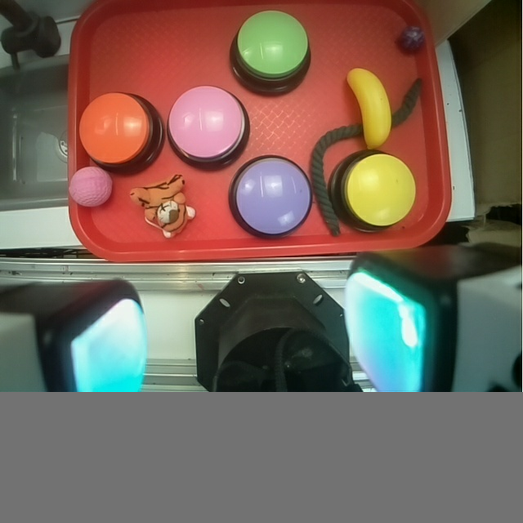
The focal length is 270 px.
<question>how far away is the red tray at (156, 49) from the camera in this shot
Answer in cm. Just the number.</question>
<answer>29.1</answer>
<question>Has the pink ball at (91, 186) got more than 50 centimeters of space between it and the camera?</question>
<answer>no</answer>
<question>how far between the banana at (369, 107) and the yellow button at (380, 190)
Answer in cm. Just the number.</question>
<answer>8.2</answer>
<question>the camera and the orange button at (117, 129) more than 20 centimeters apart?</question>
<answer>yes</answer>
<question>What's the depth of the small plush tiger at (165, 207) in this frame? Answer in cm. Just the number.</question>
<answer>26.4</answer>
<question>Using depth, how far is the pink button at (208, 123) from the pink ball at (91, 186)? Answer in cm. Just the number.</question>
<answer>13.3</answer>
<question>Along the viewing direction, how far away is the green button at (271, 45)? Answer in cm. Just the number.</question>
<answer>26.1</answer>
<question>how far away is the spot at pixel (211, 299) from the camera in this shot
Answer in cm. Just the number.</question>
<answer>26.1</answer>
